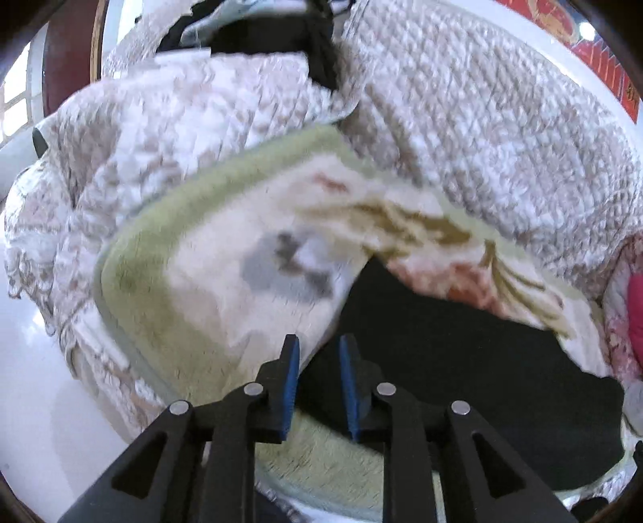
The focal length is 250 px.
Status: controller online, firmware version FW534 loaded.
**Question:** How far off is the spot at (462, 362) from whoever took this picture (cm)? Just the number.
**Answer:** 18.1

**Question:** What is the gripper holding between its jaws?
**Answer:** Nothing, the jaws are open and empty

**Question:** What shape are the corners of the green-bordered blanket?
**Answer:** Rounded

**Question:** How far are the spot at (462, 362) and the fleece blanket at (193, 289) from each other (cm)? Just the number.
**Answer:** 23.3

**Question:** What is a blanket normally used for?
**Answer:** It is normally used to keep someone warm, especially in bed.

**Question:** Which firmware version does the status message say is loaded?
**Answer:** The loaded firmware version is FW534.

**Question:** For the fleece blanket at (193, 289) and pixel (271, 446), whose distance to the camera is larger?
**Answer:** fleece blanket at (193, 289)

